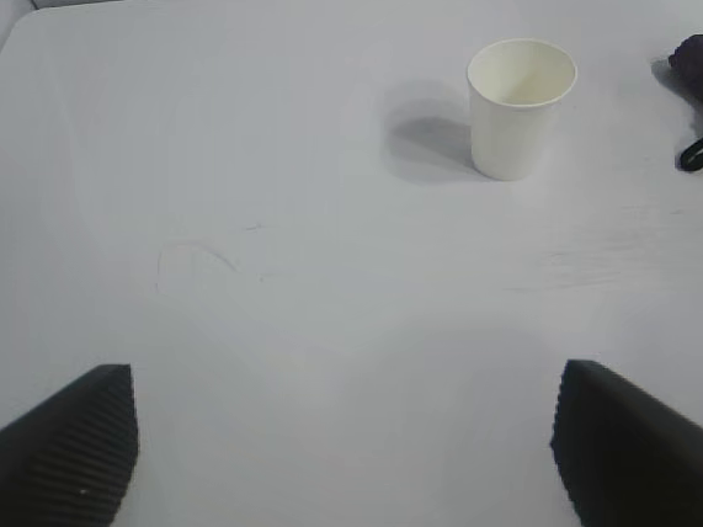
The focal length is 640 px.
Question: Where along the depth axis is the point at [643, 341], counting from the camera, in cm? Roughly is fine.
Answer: 39 cm.

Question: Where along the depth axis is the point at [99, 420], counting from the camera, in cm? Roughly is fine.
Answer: 10 cm.

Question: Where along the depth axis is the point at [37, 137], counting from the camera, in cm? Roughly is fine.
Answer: 55 cm.

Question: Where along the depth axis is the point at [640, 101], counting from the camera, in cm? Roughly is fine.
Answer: 52 cm.

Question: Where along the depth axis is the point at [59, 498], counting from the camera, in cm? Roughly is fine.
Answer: 9 cm.

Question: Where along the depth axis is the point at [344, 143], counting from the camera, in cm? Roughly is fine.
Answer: 52 cm.

